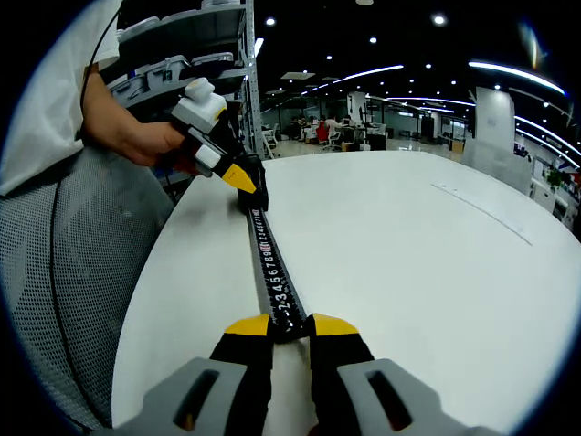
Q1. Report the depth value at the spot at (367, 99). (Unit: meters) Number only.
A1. 5.191

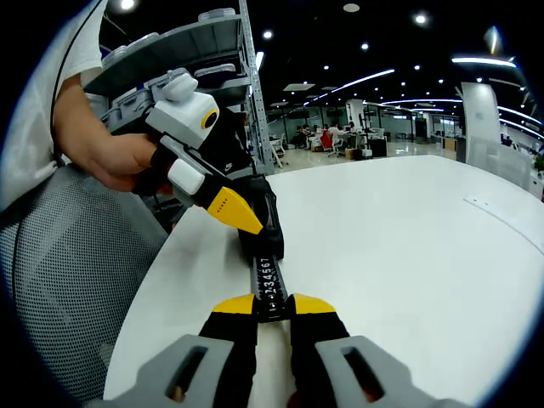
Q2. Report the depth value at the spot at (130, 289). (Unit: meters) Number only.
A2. 0.165

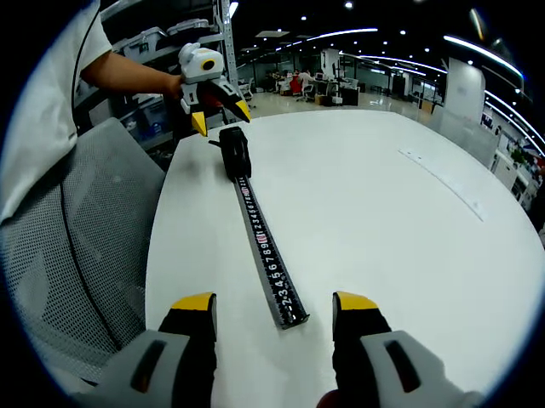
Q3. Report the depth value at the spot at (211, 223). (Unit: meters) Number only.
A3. 0.241

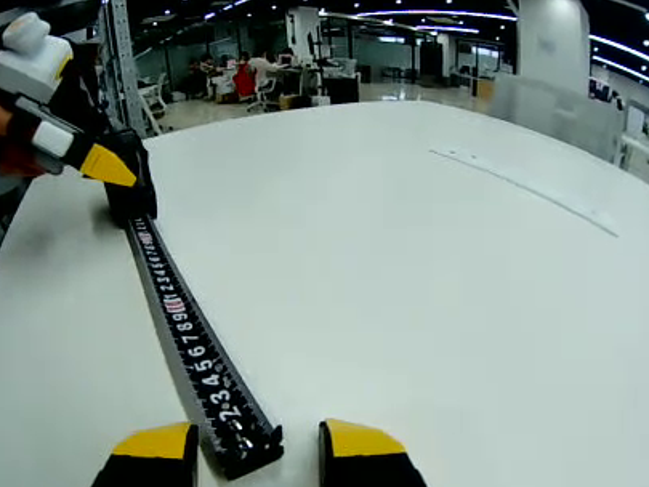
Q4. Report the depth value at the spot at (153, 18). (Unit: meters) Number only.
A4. 4.736

